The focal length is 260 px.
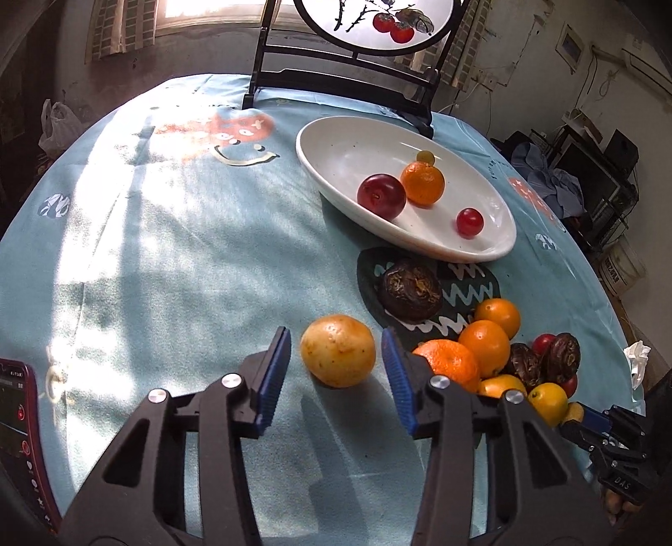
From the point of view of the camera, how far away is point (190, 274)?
5.74 inches

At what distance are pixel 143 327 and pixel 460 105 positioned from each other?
1409 mm

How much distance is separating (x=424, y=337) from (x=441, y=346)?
0.111 feet

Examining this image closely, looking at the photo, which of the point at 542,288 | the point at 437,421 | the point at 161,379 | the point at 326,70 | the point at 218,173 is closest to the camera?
the point at 437,421

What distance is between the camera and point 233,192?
0.666ft

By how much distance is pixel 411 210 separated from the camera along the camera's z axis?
0.242 meters

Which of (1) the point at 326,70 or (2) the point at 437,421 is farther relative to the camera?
(1) the point at 326,70

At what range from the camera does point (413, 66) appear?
0.714 meters

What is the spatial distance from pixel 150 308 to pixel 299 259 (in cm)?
10.5

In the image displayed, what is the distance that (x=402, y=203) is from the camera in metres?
0.200

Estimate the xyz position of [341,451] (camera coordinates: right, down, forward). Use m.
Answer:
(0.003, 0.094, 0.107)

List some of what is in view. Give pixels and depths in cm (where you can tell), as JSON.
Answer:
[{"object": "small green fruit", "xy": [425, 157]}, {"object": "cherry tomato", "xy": [470, 222], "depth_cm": 22.5}, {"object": "painted round panel", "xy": [370, 25]}, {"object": "dark red plum", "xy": [381, 196], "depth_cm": 19.1}, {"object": "large yellow fruit", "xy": [338, 350], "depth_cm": 11.1}, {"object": "white oval plate", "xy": [336, 147], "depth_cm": 28.7}]

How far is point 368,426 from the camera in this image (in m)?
0.118

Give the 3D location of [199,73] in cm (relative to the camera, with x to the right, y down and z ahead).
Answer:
(-55.9, -79.3, 72.5)

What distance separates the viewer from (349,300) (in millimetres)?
170

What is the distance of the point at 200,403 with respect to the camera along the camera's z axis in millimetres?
61

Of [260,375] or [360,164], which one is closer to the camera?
[260,375]

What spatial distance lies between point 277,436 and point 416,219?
0.688ft
